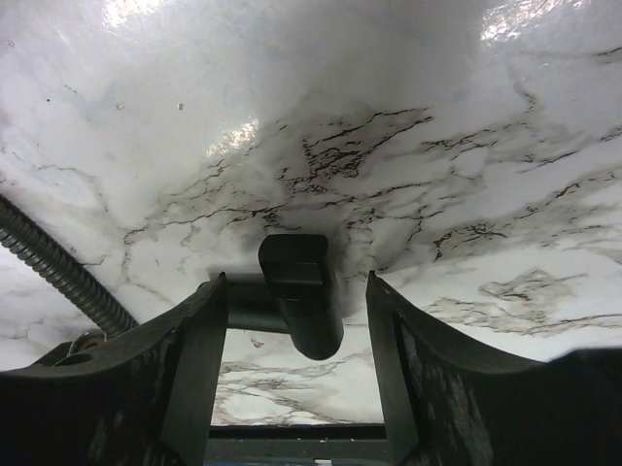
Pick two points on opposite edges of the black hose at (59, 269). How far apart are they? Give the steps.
Physical size ≈ 1.4 cm
Opposite edges: (49, 281), (71, 257)
Apparent size = √((71 − 49)² + (281 − 257)²) = 33 px
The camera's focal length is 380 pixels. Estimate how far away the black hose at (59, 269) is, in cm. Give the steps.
Depth = focal length × physical size ÷ apparent size = 380 × 1.4 ÷ 33 = 16.1 cm
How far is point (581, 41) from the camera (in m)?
0.09
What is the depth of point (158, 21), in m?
0.10
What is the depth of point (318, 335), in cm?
15.2
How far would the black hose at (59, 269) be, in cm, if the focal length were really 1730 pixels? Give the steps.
Depth = focal length × physical size ÷ apparent size = 1730 × 1.4 ÷ 33 = 73.4 cm
